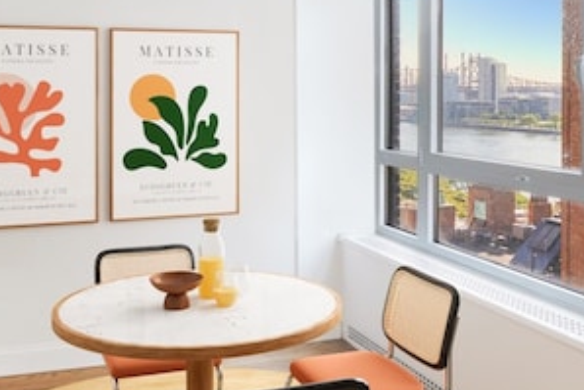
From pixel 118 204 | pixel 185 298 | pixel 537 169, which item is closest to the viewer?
pixel 185 298

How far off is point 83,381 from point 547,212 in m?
2.49

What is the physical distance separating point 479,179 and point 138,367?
6.28 feet

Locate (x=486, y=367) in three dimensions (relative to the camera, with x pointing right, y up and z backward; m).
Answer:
(0.83, -0.73, -3.26)

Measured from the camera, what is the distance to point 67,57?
392cm

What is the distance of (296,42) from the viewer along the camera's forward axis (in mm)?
4447

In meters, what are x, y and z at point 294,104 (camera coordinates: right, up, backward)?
(0.01, 0.55, -4.49)

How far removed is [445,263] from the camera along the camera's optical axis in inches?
158

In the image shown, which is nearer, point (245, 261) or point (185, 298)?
point (185, 298)

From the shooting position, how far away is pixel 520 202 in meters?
3.54

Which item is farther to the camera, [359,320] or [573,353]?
[359,320]

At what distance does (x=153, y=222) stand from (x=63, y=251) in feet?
1.70

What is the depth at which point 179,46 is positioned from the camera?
4.16m

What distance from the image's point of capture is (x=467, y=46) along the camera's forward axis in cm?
389

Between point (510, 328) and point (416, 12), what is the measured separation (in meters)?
2.00

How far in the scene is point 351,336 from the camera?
15.0ft

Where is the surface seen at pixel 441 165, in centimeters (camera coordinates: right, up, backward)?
(81, 16, -408)

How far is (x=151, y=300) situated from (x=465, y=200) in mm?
1915

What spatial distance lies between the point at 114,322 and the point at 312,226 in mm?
2271

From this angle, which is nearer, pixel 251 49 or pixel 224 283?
pixel 224 283

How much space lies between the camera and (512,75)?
3563 millimetres

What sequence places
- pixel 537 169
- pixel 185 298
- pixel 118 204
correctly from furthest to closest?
pixel 118 204 → pixel 537 169 → pixel 185 298

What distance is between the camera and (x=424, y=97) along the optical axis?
4216 millimetres
